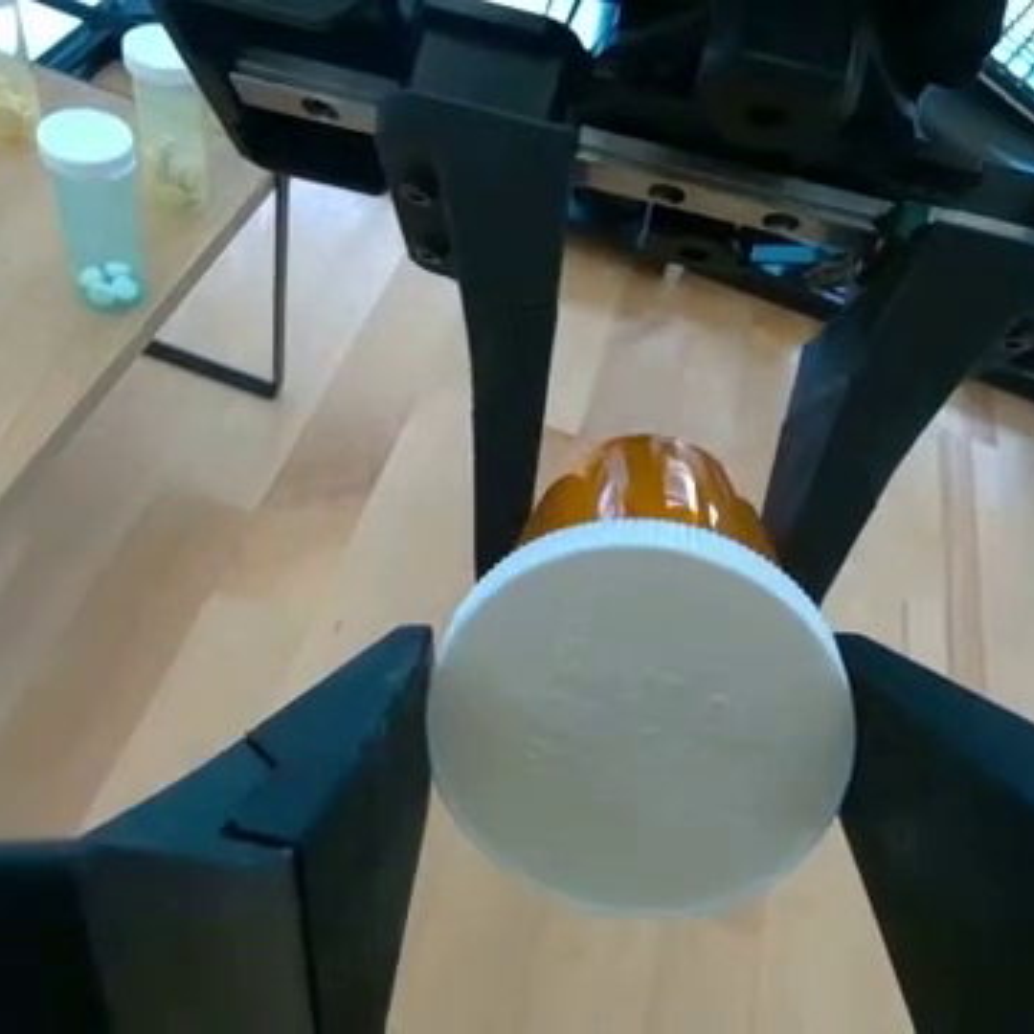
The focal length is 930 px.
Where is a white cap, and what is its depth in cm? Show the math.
Location: (644, 736)
Edge pixels: (641, 521), (641, 911)
Size in pixels = 911 - 521 = 390 px
Real size ≈ 4.2 cm
Depth = focal length × real size / size in pixels = 930 × 4.2 / 390 = 10.0 cm
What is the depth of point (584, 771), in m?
0.098
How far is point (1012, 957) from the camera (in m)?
0.072
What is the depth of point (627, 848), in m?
0.099
